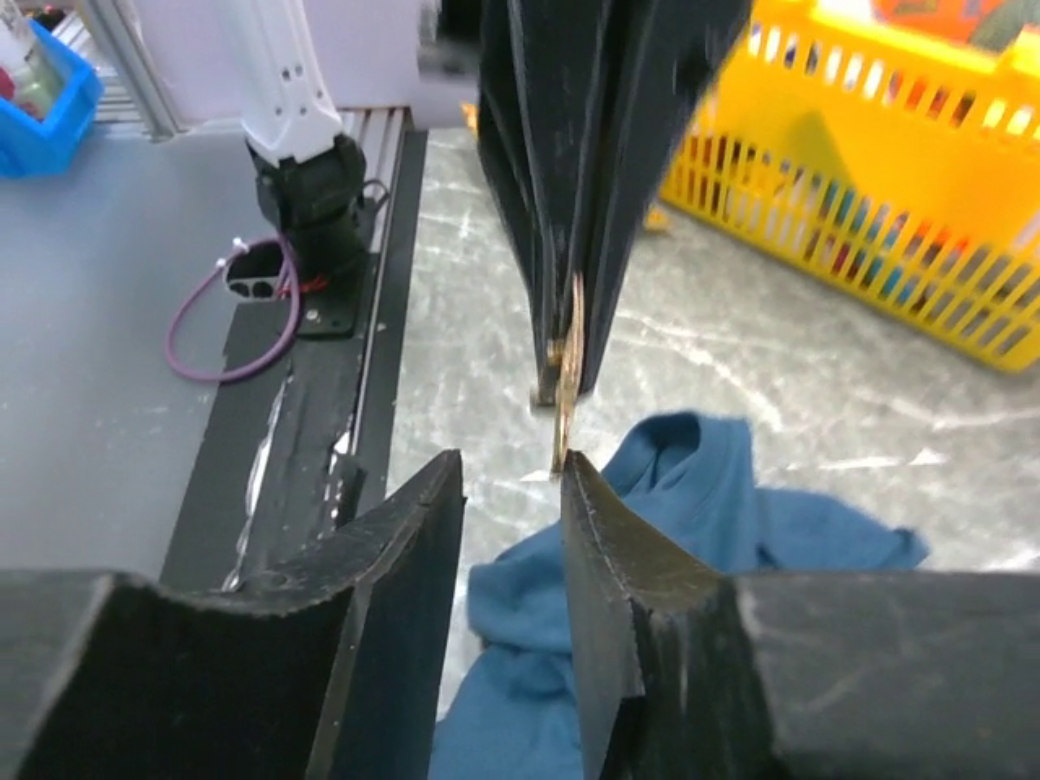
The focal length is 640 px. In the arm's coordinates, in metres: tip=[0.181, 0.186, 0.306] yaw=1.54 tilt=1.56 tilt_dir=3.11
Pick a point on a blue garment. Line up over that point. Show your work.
Blue garment: pixel (680, 470)
Where the gripper would land: (526, 706)
Gap right in the picture ≈ 0.090 m
Gap up in the picture ≈ 0.122 m
Picture right, in the arm's axes = (cos(yaw), sin(yaw)) = (cos(1.54), sin(1.54)) = (0.031, 1.000)
Picture up, in the arm's axes = (-sin(yaw), cos(yaw)) = (-1.000, 0.031)
Move = gap right × picture right + gap up × picture up = 0.090 × (0.031, 1.000) + 0.122 × (-1.000, 0.031) = (-0.119, 0.094) m
Goal = tip + move = (0.181, 0.186) + (-0.119, 0.094) = (0.062, 0.280) m
Length of the move = √((-0.119)² + 0.094²) = 0.152 m
Lined up already (within 0.02 m)? 0.152 ≥ 0.02, so no
